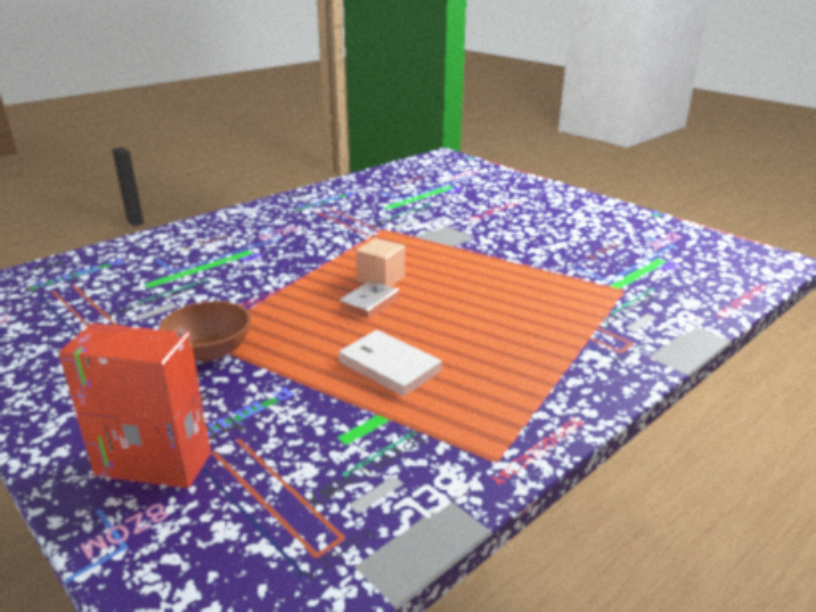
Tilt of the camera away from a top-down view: 61°
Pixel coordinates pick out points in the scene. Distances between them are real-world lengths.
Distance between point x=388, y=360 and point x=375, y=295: 13.8 centimetres
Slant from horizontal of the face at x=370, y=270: 90°
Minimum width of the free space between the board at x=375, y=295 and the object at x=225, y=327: 11.3 centimetres
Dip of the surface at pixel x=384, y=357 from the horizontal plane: 0°
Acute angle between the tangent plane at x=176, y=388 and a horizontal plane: 89°
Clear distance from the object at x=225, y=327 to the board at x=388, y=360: 9.6 centimetres
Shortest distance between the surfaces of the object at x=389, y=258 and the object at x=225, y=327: 16.7 centimetres
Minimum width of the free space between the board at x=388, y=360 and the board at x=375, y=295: 4.5 centimetres
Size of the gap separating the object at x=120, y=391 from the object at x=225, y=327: 10.4 centimetres
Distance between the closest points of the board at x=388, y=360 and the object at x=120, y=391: 16.8 centimetres
